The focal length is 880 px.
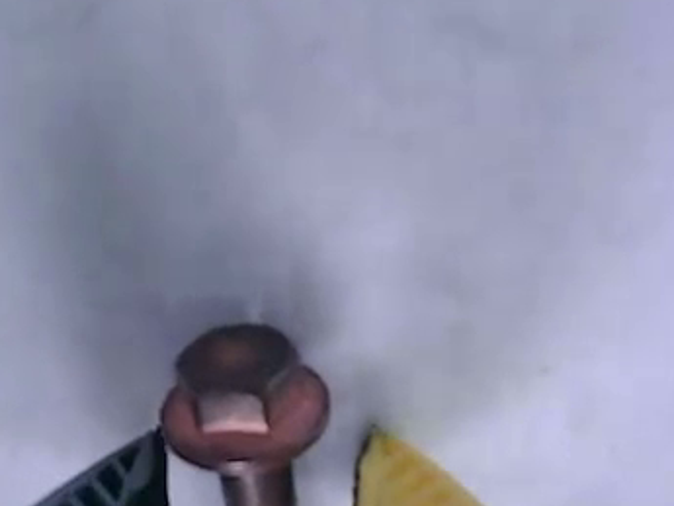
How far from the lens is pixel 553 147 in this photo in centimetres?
10.7

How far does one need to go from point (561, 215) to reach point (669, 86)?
0.058ft

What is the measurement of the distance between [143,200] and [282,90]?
0.02m

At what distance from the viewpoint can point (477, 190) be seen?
0.11 m

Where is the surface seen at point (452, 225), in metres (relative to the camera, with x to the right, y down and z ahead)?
(0.014, -0.003, 0.110)

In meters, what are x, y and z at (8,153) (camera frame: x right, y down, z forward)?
(-0.040, -0.012, 0.104)

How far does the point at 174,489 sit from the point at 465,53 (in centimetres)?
7.0

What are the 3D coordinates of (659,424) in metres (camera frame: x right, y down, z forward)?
(0.042, 0.023, 0.121)

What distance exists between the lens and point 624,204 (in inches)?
4.32

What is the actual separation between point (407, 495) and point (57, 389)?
0.159 ft

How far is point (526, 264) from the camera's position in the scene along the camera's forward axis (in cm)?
11.2

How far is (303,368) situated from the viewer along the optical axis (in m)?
0.11

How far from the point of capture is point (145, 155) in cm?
10.5

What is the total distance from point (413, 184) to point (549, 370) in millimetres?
31

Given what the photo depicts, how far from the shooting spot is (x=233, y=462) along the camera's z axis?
0.10 m

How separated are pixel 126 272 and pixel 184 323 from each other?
0.033 feet

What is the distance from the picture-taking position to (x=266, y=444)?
10.1 centimetres

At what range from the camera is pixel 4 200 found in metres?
0.11
